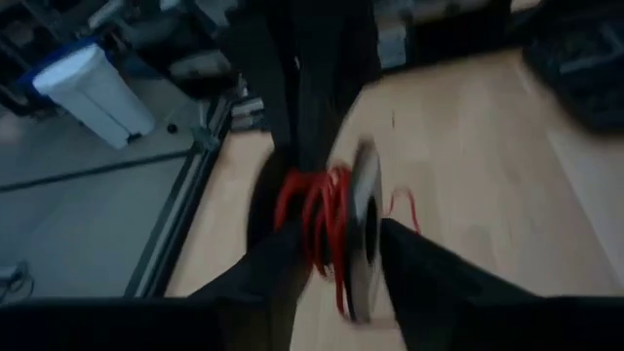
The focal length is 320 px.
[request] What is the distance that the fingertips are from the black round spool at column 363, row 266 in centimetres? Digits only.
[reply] 1.4
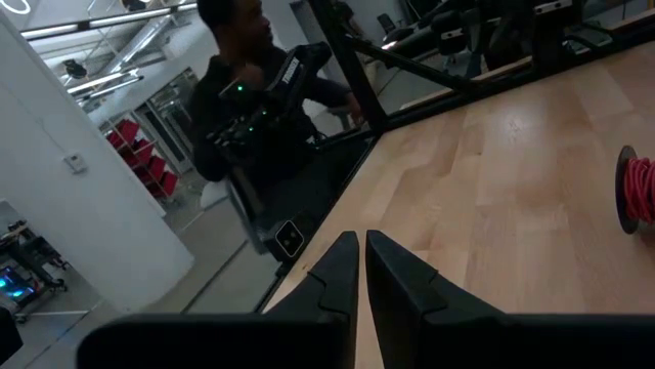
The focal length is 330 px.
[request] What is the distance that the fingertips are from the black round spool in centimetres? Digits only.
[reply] 26.7
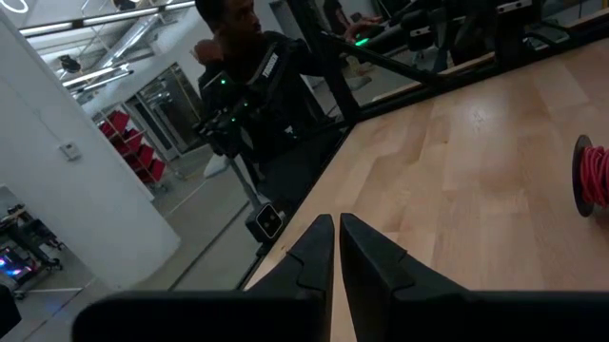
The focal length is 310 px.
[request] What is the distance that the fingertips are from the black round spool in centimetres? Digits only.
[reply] 26.6
